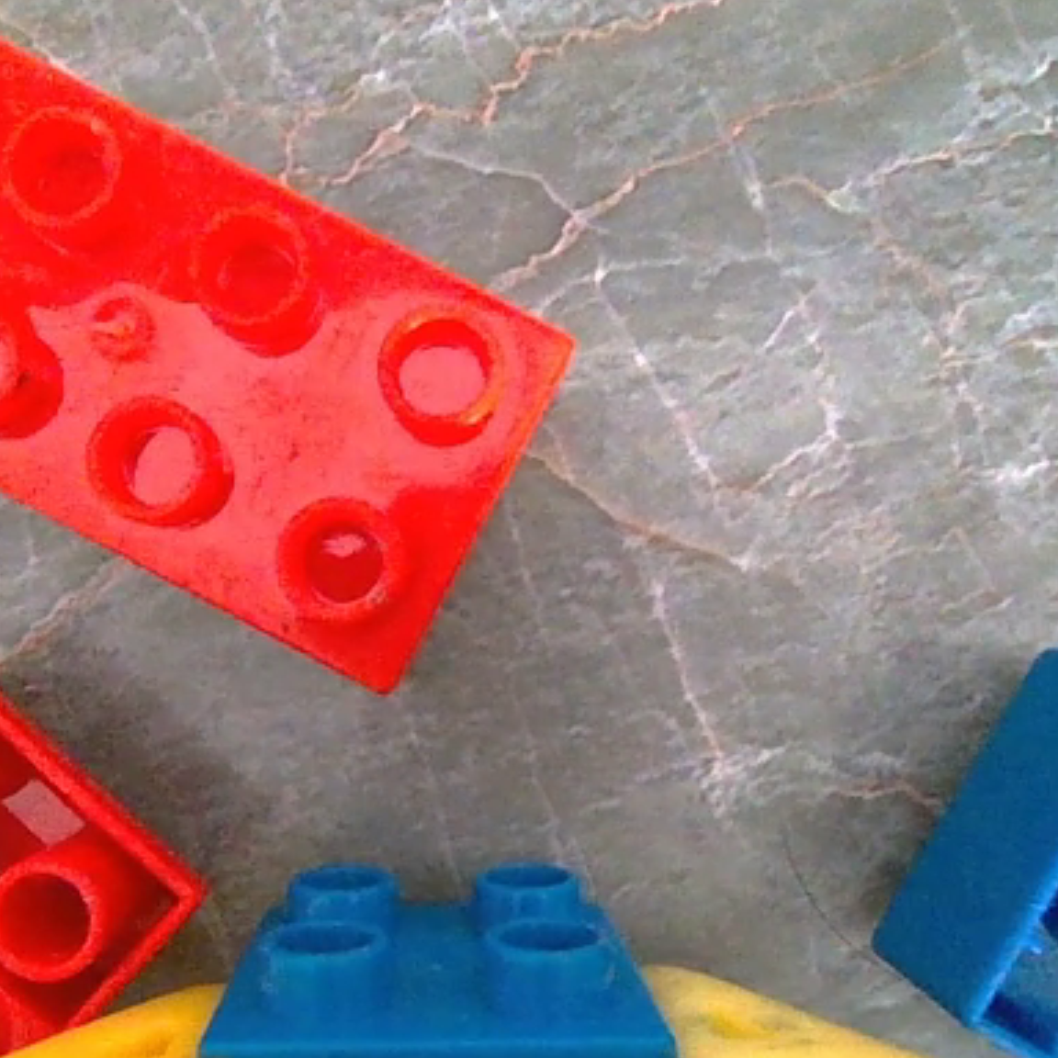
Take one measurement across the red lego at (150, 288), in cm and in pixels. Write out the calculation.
Physical size ~ 3.1 cm
Opposite edges: (35, 506), (220, 156)
Size in the image = sqrt((220 - 35)**2 + (506 - 156)**2) = 396 px
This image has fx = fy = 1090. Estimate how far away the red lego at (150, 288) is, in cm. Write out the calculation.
Depth = focal length * physical size / size in the image = 1090 * 3.1 / 396 = 8.5 cm
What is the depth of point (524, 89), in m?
0.10
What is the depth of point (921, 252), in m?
0.10
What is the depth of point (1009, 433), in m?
0.10
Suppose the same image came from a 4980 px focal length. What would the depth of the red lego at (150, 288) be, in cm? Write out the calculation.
Depth = focal length * physical size / size in the image = 4980 * 3.1 / 396 = 39.0 cm
